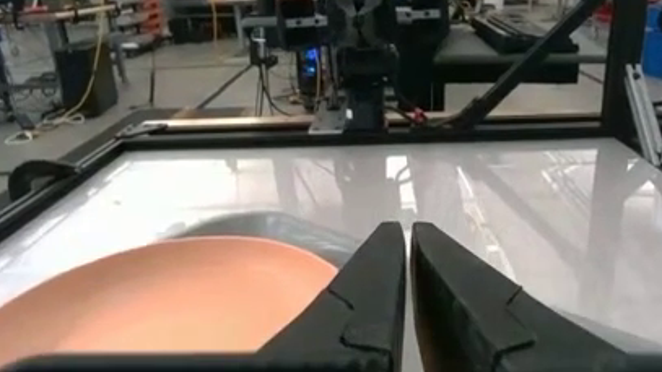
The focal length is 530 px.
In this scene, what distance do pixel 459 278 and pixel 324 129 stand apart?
0.760 meters

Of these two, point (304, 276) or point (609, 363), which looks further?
point (304, 276)

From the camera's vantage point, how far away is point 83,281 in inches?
17.11

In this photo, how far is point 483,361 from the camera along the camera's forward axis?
6.2 centimetres

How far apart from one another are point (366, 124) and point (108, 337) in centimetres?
48.4

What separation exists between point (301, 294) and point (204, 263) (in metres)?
0.098

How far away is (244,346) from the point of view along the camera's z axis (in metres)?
0.396

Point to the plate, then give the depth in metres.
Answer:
[161, 319], 0.434 metres

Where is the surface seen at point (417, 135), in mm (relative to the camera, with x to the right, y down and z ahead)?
(137, -80, 827)

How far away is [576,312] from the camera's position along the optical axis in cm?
41.2

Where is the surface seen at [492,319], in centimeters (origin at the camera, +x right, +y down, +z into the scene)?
(2.0, 1.7, 6.6)

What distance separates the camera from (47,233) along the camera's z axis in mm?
590

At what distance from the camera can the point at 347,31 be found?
1.940ft

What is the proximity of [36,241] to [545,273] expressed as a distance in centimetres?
51.6

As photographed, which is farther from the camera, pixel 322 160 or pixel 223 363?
pixel 322 160

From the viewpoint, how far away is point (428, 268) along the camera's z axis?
8.5 centimetres

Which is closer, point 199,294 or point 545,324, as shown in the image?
point 545,324

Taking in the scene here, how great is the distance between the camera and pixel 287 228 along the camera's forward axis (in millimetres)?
544
